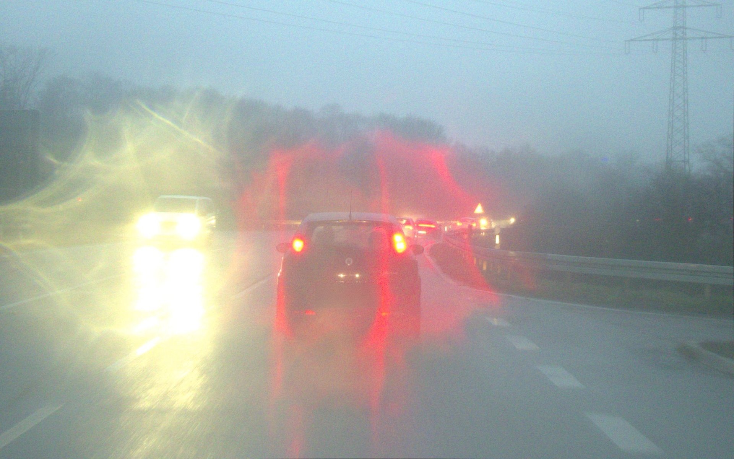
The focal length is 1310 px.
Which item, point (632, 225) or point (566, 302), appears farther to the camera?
point (632, 225)

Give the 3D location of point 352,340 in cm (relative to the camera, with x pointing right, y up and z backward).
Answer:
(-12, -120, -1366)

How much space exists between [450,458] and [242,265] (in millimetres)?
6105

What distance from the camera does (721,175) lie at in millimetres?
27032

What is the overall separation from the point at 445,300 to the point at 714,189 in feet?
49.3

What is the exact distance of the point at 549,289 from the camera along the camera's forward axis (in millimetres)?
25406

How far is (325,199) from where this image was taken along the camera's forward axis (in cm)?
1367

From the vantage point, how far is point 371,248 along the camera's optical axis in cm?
1374

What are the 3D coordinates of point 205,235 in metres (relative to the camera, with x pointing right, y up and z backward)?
(-5.77, -0.39, -47.46)

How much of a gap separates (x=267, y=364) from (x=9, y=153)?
35.1 m

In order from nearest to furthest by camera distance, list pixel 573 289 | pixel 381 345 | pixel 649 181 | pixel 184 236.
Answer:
pixel 381 345 → pixel 573 289 → pixel 649 181 → pixel 184 236

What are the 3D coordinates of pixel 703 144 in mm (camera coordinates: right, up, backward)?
(7366, 1727, -28438)

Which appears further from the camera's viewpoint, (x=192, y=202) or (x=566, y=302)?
(x=192, y=202)

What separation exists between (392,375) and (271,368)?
2.02 m

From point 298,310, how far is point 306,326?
0.64 ft

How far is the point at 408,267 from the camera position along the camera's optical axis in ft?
45.2

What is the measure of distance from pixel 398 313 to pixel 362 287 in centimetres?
47

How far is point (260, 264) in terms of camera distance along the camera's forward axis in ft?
44.7

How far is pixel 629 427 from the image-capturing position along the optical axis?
361 inches

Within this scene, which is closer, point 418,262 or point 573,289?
point 418,262

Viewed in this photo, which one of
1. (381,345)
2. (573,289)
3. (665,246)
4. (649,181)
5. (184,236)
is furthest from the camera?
(184,236)

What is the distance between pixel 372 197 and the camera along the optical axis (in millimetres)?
13827

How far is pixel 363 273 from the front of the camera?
13.7m
